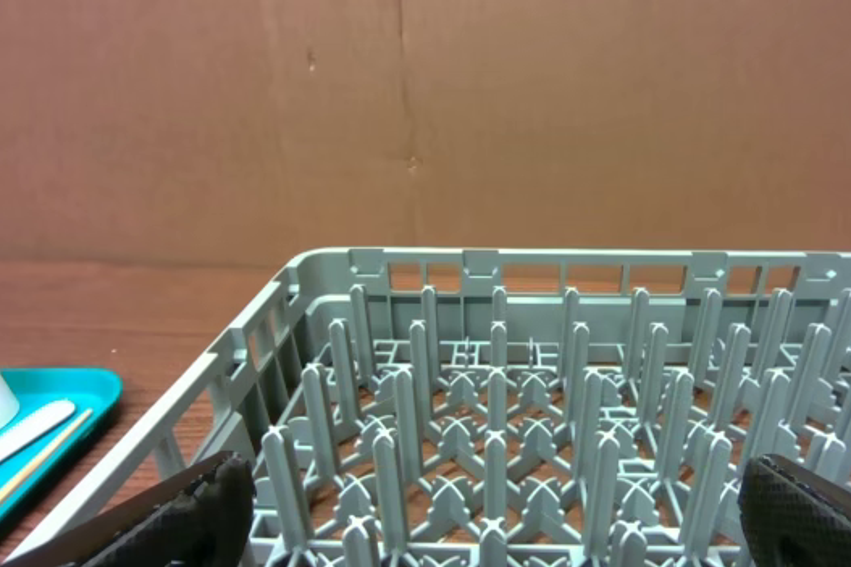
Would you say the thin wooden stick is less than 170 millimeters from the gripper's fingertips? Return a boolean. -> False
